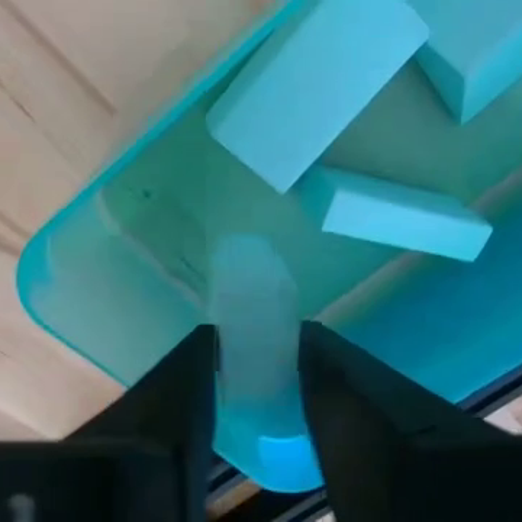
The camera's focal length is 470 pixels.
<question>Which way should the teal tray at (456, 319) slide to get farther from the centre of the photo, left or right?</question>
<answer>right</answer>
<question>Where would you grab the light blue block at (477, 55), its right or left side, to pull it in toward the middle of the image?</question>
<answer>left</answer>
